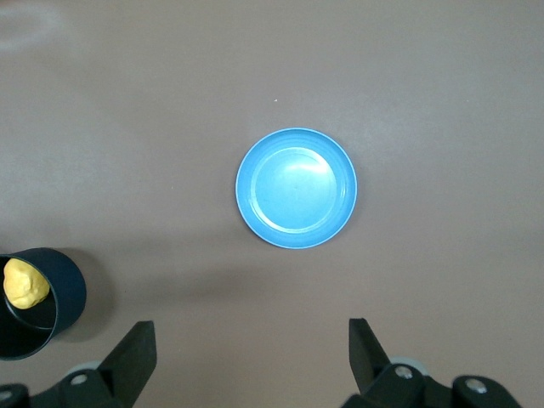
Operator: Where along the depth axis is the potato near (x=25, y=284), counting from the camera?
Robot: roughly 538 mm
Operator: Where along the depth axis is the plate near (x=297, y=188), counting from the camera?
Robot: roughly 549 mm
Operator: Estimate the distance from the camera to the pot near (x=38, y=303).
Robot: roughly 564 mm
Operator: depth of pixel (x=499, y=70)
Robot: roughly 525 mm
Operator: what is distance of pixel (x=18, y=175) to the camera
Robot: roughly 581 mm
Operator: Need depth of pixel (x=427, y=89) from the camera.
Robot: roughly 533 mm
